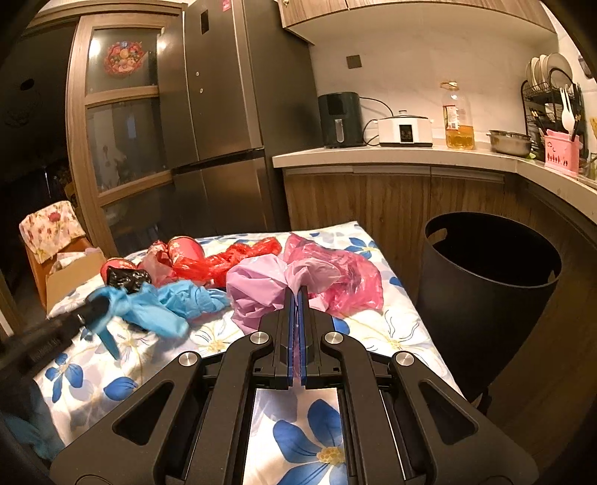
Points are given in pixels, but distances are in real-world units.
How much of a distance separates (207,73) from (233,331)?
1.06 metres

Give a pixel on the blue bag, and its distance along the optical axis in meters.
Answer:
(164, 310), 0.204 meters

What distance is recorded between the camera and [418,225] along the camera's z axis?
77.0cm

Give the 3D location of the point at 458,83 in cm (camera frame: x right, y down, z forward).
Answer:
(89.3, -86.8, 78.4)

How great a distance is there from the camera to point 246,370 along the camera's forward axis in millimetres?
65

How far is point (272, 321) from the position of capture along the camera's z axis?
0.10 m

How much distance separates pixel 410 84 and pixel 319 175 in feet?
2.70

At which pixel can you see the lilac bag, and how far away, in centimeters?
(261, 288), 13.0 centimeters

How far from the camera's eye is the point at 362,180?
0.81 meters

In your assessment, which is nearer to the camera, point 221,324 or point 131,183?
point 221,324

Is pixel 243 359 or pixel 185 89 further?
pixel 185 89

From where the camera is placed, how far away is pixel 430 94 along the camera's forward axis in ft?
2.97

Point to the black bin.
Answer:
(489, 288)

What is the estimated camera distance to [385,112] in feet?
3.54

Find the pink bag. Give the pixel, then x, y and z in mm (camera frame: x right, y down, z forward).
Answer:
(347, 280), at (56, 44, 257)

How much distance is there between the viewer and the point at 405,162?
26.97 inches

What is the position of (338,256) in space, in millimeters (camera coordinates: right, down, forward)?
(45, 16, 257)

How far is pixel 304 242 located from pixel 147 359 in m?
0.25

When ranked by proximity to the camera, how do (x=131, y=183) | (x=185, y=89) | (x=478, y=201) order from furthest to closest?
(x=131, y=183) > (x=185, y=89) > (x=478, y=201)

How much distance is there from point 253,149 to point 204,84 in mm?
426

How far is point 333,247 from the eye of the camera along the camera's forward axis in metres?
0.47
